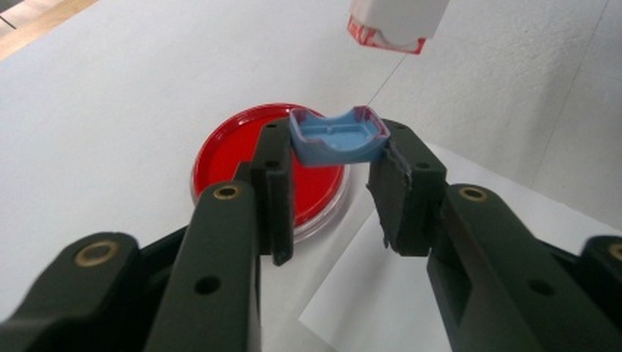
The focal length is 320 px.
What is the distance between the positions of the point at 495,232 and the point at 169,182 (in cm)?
16.2

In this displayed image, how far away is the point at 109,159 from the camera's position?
0.19 metres

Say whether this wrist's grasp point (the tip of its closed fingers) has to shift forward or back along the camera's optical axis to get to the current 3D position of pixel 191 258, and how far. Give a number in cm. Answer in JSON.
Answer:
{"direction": "back", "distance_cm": 5.2}

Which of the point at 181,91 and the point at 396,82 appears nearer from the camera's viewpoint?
the point at 396,82

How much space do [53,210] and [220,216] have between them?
6.52 inches

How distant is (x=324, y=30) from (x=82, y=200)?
0.19 meters

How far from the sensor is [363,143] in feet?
0.27

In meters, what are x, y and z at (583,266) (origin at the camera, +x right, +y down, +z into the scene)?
(0.053, 0.018, 0.061)

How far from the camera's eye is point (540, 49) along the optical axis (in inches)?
7.70

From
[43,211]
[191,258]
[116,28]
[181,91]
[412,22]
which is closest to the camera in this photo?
[191,258]

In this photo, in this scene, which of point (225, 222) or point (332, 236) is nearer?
point (225, 222)

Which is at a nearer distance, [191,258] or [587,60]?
[191,258]

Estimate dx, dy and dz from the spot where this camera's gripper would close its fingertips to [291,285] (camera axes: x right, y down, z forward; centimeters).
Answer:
(-1.3, 5.2, 3.0)

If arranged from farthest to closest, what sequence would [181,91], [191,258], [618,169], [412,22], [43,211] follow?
[181,91] > [43,211] > [618,169] > [412,22] > [191,258]

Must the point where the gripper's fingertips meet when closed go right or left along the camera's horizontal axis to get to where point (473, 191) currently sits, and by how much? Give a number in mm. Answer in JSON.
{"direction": "right", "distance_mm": 35}

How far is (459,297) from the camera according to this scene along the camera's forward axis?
0.230 feet

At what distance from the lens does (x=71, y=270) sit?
0.05 meters

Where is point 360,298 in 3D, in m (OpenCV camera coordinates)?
(0.020, 0.051, 0.131)

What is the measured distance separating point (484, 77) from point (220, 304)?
0.20m

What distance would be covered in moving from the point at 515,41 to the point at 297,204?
0.18 meters

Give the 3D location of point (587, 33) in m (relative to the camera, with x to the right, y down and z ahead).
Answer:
(0.173, -0.090, 0.198)

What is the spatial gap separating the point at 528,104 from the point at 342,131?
145 millimetres

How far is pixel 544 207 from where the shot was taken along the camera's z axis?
5.57 inches

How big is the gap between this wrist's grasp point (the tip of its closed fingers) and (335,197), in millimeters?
41

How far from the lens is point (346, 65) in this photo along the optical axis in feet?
0.69

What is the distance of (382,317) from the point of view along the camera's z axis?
0.13m

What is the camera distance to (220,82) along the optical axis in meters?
0.22
